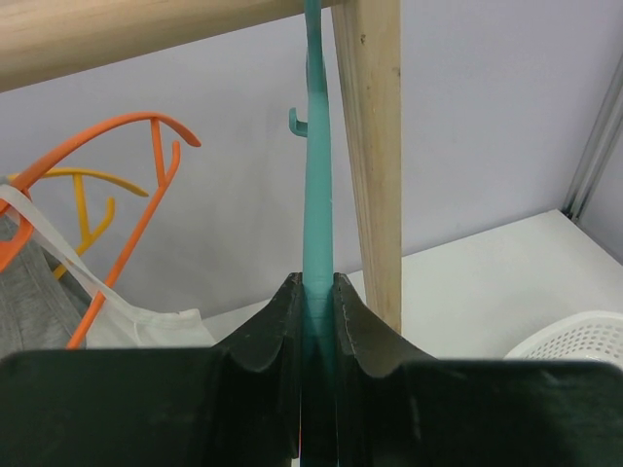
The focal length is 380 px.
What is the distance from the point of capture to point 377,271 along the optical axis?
26.5 cm

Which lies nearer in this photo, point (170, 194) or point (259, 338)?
point (259, 338)

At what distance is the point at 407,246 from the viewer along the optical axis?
755 mm

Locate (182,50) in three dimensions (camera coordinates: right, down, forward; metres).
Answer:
(-0.152, -0.209, 0.428)

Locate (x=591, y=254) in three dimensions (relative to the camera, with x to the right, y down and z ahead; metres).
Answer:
(0.507, 0.038, 0.693)

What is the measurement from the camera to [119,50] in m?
0.141

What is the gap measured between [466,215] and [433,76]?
309mm

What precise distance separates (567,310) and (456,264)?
19.4 cm

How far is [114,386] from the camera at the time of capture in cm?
3.2

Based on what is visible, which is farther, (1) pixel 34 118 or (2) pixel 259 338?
(1) pixel 34 118

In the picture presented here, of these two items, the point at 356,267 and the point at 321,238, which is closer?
the point at 321,238

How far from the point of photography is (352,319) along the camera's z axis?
3.80 inches

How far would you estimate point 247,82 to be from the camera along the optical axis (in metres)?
0.470

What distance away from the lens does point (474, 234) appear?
773 millimetres

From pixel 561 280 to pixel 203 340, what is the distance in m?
0.632

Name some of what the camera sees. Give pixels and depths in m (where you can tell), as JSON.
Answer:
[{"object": "light teal hanger", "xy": [316, 186]}, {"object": "wooden rod", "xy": [117, 34], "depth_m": 0.135}]

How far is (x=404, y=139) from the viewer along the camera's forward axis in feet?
1.925

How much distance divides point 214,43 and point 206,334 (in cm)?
32.3
